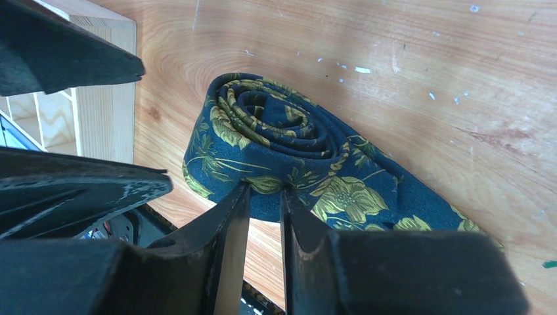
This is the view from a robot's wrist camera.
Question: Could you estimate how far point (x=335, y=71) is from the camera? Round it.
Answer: Roughly 16cm.

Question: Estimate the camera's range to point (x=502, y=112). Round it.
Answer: Roughly 13cm.

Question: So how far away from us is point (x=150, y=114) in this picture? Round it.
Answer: Roughly 27cm.

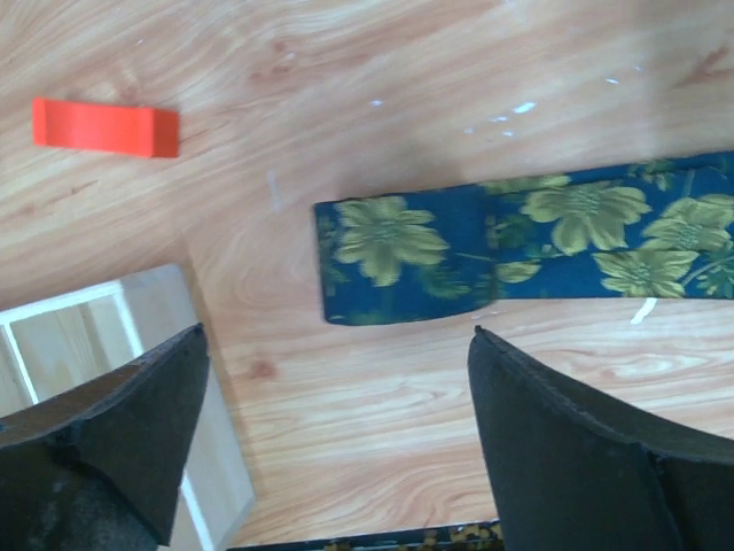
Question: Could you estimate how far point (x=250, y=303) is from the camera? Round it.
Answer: Roughly 28cm.

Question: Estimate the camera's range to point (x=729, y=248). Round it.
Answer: Roughly 22cm.

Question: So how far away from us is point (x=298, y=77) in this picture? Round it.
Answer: Roughly 25cm.

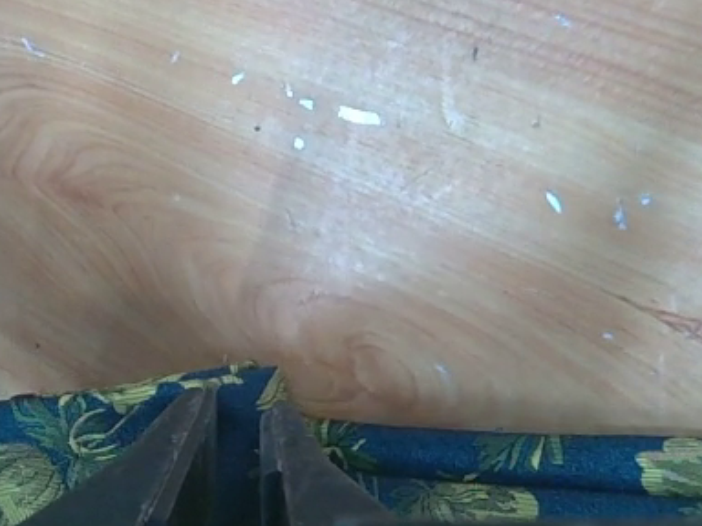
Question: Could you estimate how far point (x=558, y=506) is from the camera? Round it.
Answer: Roughly 14cm.

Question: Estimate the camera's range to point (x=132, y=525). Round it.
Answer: Roughly 8cm.

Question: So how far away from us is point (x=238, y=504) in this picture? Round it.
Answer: Roughly 14cm.

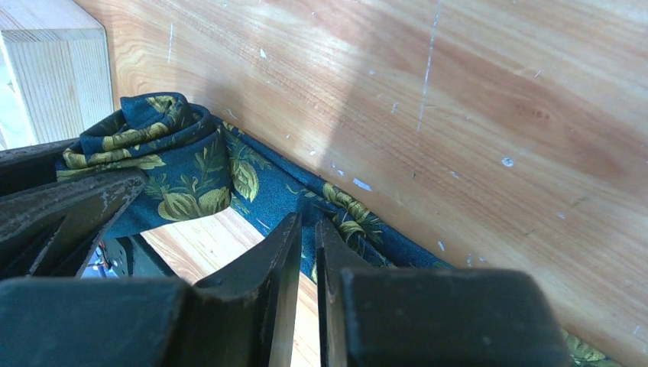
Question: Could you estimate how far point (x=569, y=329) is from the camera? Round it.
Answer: Roughly 11cm.

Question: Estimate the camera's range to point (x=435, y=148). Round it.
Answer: Roughly 11cm.

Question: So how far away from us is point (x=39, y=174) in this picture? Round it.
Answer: Roughly 12cm.

